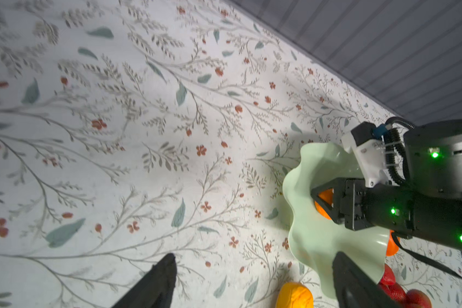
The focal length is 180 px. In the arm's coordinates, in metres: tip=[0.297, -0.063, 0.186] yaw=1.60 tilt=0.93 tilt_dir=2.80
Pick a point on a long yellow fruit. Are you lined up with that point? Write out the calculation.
Long yellow fruit: at (295, 304)
Going straight down, the gripper lands at: (192, 248)
Gap right in the picture ≈ 0.130 m
Gap up in the picture ≈ -0.064 m
Picture right, in the arm's axes = (cos(yaw), sin(yaw)) = (cos(1.60), sin(1.60)) = (-0.029, 1.000)
Picture up, in the arm's axes = (-sin(yaw), cos(yaw)) = (-1.000, -0.029)
Move = gap right · picture right + gap up · picture up = 0.130 · (-0.029, 1.000) + (-0.064) · (-1.000, -0.029) = (0.060, 0.132) m
New position = tip + move = (0.297, -0.063) + (0.060, 0.132) = (0.357, 0.069) m
Length of the move = √(0.060² + 0.132²) = 0.145 m
Lined up (within 0.02 m)? 0.145 ≥ 0.02, so no
